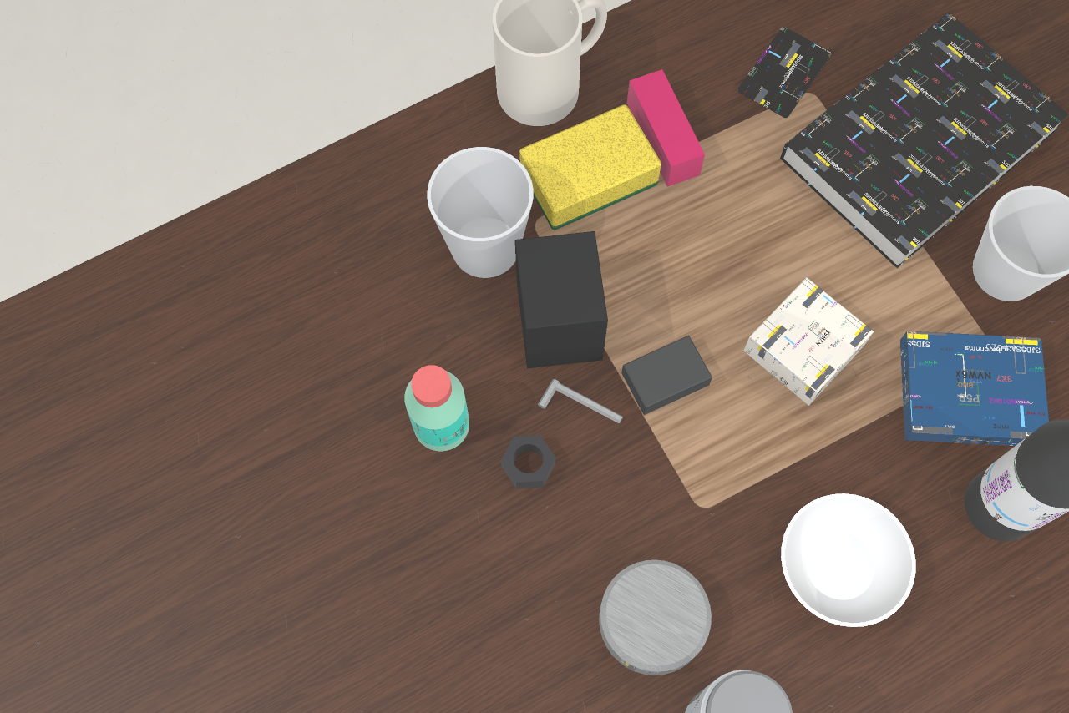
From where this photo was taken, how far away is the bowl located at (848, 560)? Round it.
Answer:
98 cm
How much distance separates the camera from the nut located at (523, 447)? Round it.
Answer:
100 cm
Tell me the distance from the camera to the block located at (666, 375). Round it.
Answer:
101 cm
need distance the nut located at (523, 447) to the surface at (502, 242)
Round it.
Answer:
17 cm
